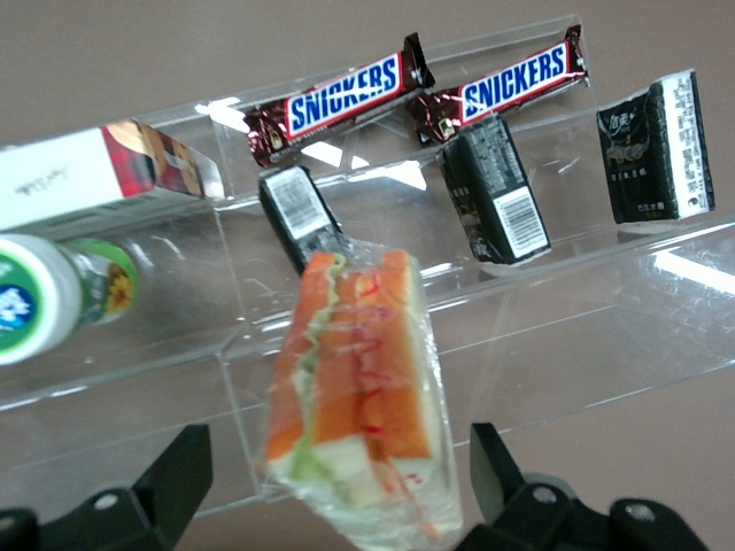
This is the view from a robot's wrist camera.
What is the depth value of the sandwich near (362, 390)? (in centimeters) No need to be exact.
12 cm from the camera.
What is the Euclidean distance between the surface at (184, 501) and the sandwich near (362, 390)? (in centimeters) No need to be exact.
I'd say 6 cm.
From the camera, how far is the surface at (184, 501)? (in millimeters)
It's roughly 120 mm from the lens.
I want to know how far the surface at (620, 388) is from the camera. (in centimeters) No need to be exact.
Around 23 cm.
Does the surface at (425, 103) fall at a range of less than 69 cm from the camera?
Yes
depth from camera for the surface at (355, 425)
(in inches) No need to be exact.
The depth is 4 in.
